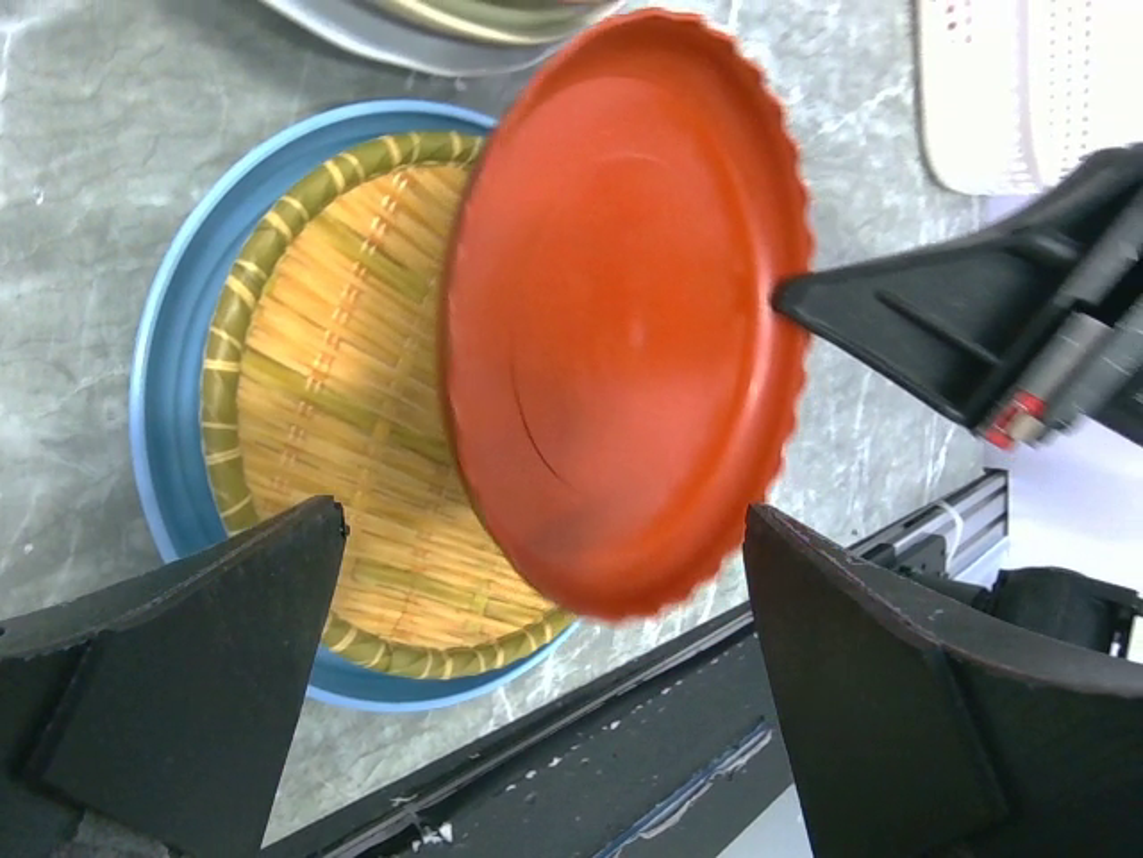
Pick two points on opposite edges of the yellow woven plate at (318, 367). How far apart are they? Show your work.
Physical size ≈ 15.1 cm
Edge pixels: (318, 170), (415, 675)
Size in pixels = sqrt((415 - 318)^2 + (675 - 170)^2) = 514 px
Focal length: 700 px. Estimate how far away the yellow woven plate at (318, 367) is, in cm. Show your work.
Distance = focal length * physical size / size in pixels = 700 * 15.1 / 514 = 20.6 cm
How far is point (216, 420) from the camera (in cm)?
17.5
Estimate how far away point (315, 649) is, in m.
0.135
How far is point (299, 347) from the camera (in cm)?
19.5
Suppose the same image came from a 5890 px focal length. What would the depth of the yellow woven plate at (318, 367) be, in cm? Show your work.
Distance = focal length * physical size / size in pixels = 5890 * 15.1 / 514 = 173.0 cm
